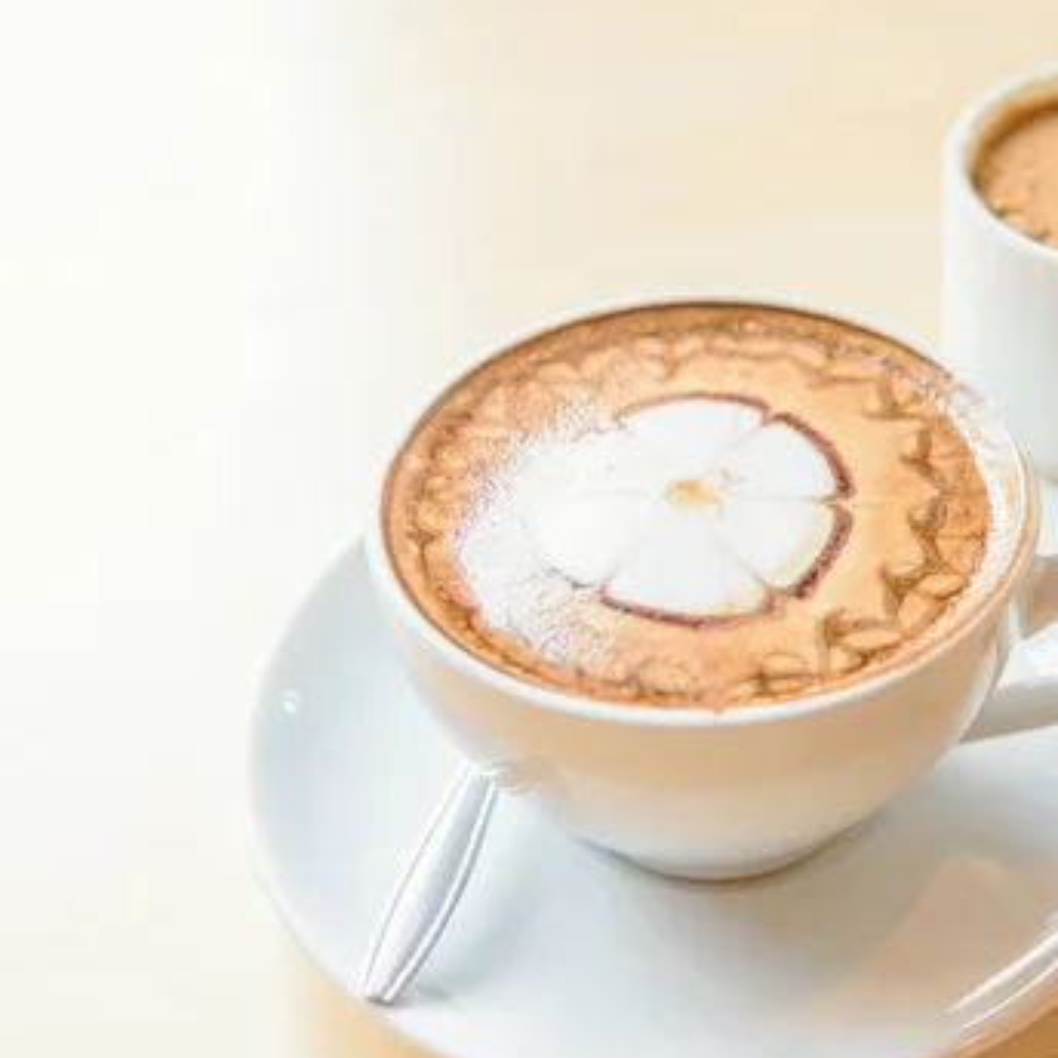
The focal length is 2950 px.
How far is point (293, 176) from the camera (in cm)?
65.3
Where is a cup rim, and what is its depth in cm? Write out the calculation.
Pixel: (702, 715)
Opposite edges: (370, 567), (1041, 505)
Size in the image = √((1041 - 370)² + (567 - 505)²) = 674 px
Actual size ≈ 10.3 cm
Distance from the camera = focal length · actual size / size in the image = 2950 · 10.3 / 674 = 45.1 cm
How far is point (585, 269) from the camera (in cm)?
63.2
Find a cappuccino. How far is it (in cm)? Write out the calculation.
Pixel: (702, 505)
Opposite edges: (382, 518), (1028, 499)
Size in the image = √((1028 - 382)² + (518 - 499)²) = 646 px
Actual size ≈ 10.3 cm
Distance from the camera = focal length · actual size / size in the image = 2950 · 10.3 / 646 = 47.0 cm
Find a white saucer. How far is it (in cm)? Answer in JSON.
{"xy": [721, 951], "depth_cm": 46.3}
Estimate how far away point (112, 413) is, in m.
0.581
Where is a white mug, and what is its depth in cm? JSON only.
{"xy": [798, 739], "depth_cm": 43.6}
